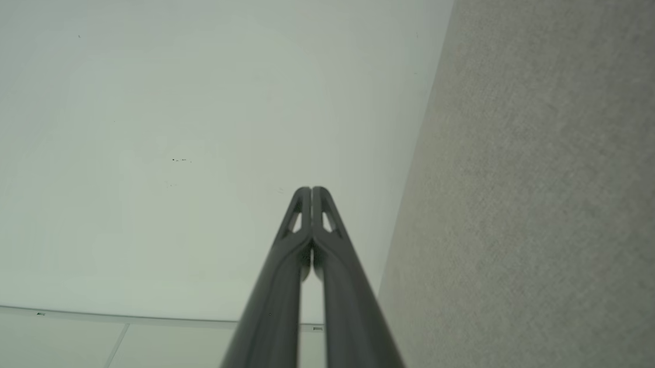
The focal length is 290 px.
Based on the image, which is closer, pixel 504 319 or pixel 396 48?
pixel 504 319

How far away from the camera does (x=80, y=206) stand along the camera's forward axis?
2.126ft

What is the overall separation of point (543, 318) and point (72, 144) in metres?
0.811

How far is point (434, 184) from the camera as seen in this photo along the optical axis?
32.8cm

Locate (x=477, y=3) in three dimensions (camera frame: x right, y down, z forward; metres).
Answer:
(0.130, -0.157, 0.245)

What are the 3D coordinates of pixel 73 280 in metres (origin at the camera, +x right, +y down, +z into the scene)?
(-0.749, 0.288, 0.773)

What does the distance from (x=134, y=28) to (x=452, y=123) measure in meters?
0.579

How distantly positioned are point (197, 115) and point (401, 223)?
470mm

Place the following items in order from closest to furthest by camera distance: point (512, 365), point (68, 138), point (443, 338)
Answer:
point (512, 365), point (443, 338), point (68, 138)

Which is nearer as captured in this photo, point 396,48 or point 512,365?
point 512,365

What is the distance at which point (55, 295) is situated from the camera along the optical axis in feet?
2.584

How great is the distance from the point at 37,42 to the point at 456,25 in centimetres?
73.8

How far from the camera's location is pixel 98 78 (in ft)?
1.762

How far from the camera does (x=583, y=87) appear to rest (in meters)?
0.149

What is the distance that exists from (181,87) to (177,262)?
0.468m

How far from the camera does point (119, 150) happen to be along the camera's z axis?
23.06 inches

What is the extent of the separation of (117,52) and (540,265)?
70.8 cm

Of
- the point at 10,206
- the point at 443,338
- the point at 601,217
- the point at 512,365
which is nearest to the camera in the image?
the point at 601,217

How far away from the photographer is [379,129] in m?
0.637

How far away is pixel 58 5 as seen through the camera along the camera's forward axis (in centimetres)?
46.3

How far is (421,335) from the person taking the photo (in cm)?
35.4

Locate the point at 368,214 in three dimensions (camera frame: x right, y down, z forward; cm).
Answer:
(10.2, 7.7, 73.6)
